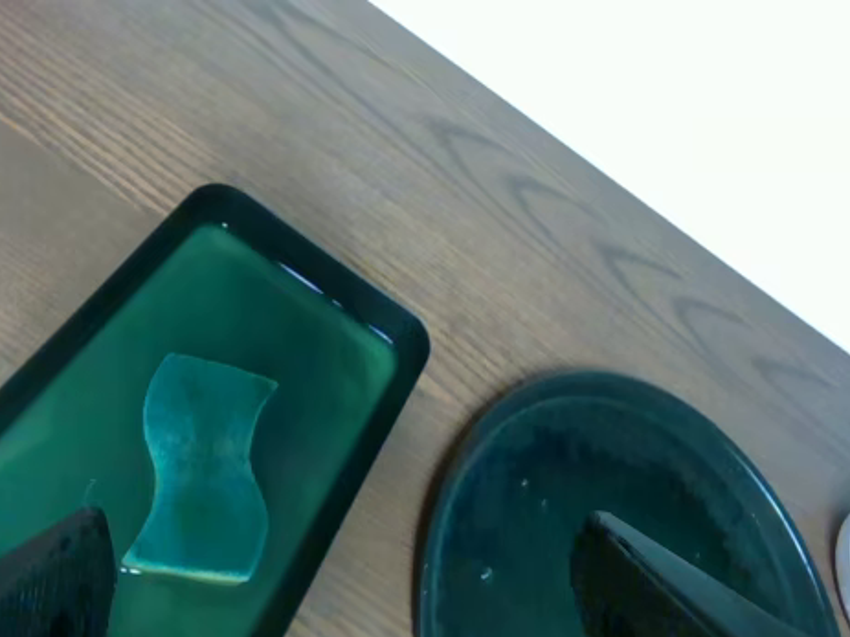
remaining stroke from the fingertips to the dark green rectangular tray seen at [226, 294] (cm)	30
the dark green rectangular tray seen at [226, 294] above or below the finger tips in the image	above
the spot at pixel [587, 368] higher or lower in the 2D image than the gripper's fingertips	higher
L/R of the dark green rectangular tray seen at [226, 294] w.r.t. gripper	left
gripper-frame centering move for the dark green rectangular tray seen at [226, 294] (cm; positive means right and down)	[-8, 8]
